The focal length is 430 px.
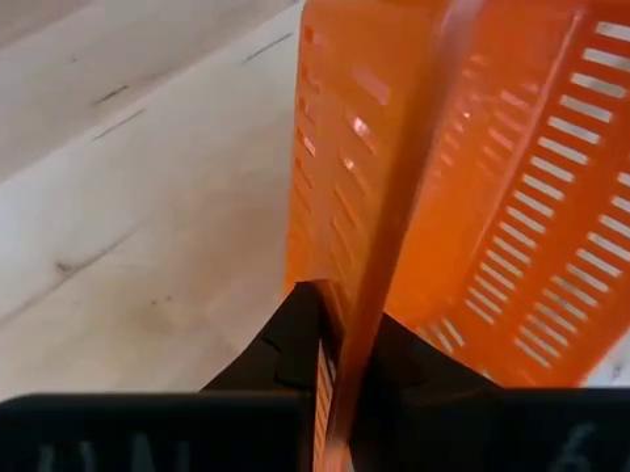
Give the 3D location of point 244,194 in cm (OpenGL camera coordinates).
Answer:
(-3.4, 2.0, -20.6)

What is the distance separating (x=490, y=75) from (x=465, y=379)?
0.14 m

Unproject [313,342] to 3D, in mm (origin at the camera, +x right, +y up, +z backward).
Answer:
(0, -18, -72)

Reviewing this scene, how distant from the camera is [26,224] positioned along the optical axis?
0.549ft

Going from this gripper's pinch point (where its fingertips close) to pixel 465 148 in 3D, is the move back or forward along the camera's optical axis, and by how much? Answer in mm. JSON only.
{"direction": "forward", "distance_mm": 65}

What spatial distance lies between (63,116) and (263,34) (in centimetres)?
10.6

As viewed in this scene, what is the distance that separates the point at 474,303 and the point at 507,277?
20 mm

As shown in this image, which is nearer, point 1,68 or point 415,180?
point 415,180

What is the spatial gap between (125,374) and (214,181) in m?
0.09

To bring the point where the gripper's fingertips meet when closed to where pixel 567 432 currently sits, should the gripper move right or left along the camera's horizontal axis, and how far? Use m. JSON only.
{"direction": "right", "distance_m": 0.017}

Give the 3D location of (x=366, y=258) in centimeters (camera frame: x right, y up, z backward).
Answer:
(0.8, -0.4, -6.9)

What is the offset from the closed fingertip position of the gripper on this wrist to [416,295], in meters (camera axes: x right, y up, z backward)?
(0.042, -0.010, -0.092)

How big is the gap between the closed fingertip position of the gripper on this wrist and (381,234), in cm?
4.7

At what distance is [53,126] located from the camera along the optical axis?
0.17 m

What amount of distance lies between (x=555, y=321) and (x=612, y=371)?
6.41 inches

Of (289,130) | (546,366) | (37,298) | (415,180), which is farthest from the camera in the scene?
(289,130)

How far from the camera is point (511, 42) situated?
0.515 ft

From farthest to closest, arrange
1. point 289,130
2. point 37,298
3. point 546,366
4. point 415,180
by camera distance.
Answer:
point 289,130
point 546,366
point 37,298
point 415,180

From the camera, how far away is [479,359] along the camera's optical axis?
0.672 ft

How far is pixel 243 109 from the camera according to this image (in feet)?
0.69

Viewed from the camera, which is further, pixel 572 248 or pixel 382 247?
pixel 572 248

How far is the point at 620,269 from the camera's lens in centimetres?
16.7

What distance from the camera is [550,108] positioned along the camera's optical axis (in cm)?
16.9

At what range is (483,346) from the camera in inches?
8.02

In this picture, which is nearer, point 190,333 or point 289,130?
point 190,333

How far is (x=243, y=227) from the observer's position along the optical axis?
0.669 feet

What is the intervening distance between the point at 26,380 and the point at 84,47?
144 millimetres
